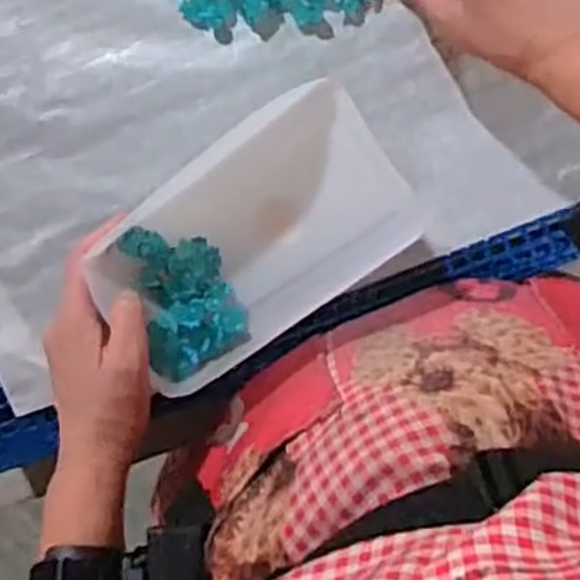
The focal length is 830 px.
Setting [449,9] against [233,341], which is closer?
[449,9]

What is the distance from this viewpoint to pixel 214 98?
501 mm

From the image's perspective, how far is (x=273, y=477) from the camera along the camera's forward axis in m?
0.42

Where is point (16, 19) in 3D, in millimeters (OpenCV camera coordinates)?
(-169, -166, 486)

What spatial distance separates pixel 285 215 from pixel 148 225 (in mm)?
84

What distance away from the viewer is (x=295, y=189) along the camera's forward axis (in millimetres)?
472

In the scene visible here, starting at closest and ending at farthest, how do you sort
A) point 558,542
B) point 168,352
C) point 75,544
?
point 558,542 < point 75,544 < point 168,352

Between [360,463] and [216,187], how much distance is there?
182mm

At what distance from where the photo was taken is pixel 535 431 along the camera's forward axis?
37.5 cm

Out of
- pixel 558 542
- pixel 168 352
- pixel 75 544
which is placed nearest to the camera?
pixel 558 542

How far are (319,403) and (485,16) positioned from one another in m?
0.22

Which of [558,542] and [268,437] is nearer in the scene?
[558,542]

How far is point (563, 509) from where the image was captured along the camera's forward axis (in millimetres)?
299

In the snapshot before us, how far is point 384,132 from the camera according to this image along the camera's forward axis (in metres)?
0.52

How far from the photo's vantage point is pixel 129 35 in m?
0.49

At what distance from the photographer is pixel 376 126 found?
1.702ft

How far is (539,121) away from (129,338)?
0.28 meters

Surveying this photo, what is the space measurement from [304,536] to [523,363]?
0.13 metres

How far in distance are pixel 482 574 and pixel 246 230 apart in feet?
0.87

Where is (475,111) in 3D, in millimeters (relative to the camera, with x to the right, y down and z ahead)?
(117, -113, 518)

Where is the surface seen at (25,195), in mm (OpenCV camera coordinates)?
(-166, -60, 506)

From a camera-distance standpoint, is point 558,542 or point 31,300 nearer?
point 558,542

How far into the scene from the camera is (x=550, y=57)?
0.42m
